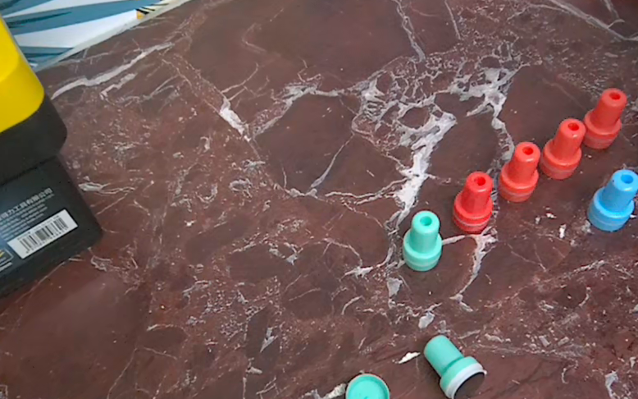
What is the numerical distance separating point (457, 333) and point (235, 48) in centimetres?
32.4

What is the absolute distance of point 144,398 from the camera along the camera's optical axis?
0.343 meters

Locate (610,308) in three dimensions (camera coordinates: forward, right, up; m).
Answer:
(0.360, 0.191, -0.069)

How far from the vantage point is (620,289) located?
0.367 metres

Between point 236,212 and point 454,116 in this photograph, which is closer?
point 236,212

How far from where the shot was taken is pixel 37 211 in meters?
0.360

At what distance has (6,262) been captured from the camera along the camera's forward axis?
37.0 cm

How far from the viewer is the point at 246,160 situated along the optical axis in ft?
1.486

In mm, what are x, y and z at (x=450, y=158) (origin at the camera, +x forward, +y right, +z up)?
(440, 102, 27)

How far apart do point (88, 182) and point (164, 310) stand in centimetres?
13.7

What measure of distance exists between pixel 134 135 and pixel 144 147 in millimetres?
18

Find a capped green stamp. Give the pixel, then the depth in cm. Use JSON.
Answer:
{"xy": [421, 241], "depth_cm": 36.6}

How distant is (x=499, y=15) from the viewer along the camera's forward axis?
0.534 metres

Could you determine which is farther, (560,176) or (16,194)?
(560,176)

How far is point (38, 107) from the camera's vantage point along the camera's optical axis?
308 millimetres

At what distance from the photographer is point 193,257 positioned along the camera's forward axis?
403 mm

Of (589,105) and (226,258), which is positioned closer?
(226,258)

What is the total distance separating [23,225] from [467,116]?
1.119ft
